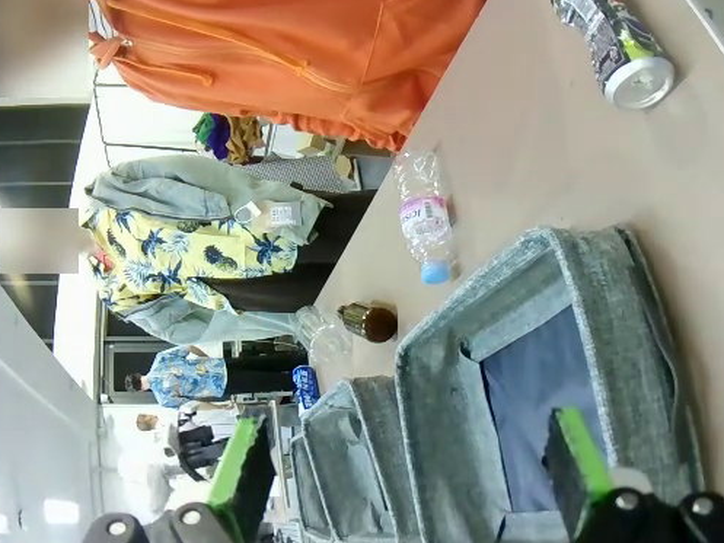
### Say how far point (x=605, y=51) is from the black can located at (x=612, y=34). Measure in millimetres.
13mm

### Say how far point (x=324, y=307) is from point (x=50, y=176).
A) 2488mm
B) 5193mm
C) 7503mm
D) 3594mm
B)

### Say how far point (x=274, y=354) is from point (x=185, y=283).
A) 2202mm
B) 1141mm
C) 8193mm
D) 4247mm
D)

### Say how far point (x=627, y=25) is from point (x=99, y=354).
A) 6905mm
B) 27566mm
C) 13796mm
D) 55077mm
A)

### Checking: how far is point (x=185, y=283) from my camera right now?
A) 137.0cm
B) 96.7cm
A)

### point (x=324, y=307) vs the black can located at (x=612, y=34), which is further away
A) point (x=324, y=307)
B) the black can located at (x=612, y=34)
A)

